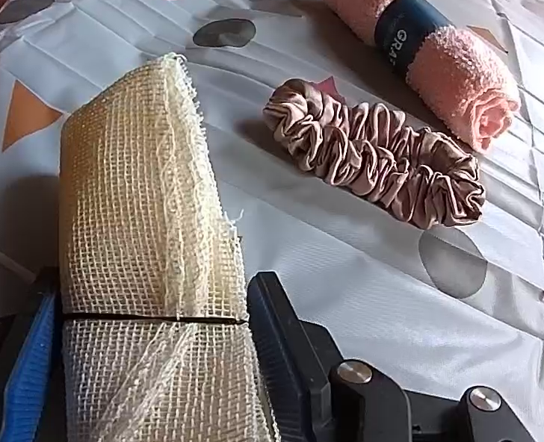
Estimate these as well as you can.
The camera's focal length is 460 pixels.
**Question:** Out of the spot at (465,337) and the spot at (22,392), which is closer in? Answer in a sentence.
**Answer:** The nearer one is the spot at (22,392).

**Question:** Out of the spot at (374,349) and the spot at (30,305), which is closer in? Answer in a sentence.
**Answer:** The nearer one is the spot at (30,305).

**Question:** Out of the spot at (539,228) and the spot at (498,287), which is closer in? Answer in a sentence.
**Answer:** The nearer one is the spot at (498,287).

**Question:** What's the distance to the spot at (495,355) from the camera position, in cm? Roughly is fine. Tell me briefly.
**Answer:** Close to 14 cm.

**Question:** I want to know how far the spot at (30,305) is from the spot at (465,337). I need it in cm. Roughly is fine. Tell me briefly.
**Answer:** Just about 13 cm.

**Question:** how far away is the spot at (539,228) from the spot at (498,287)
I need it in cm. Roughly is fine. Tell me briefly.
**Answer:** About 5 cm, straight-line.

